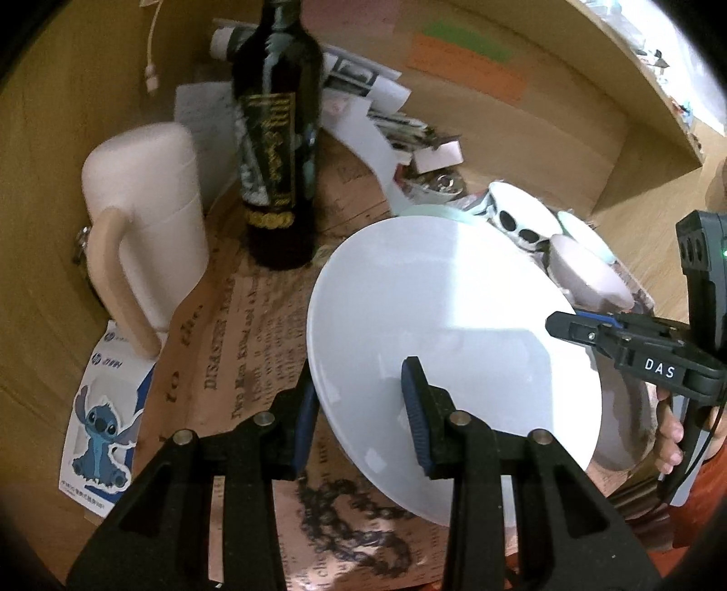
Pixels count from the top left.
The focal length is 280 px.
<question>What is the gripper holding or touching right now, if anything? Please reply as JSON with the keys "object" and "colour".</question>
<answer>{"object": "plate", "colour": "white"}</answer>
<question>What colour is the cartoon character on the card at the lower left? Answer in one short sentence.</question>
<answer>The cartoon character is blue.</answer>
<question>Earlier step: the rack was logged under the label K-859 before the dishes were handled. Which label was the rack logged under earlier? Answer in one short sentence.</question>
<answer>The rack was logged under the label K-859.</answer>
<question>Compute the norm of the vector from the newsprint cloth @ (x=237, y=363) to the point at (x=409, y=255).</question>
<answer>about 14.3 cm</answer>
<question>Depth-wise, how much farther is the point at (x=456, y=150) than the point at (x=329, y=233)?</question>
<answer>about 5.3 cm</answer>
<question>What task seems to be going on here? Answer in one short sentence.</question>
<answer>Someone seems to be using a hand-held gripper to move or put away a white plate near some other dishes.</answer>
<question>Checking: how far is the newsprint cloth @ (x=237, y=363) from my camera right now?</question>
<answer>about 18.5 cm</answer>
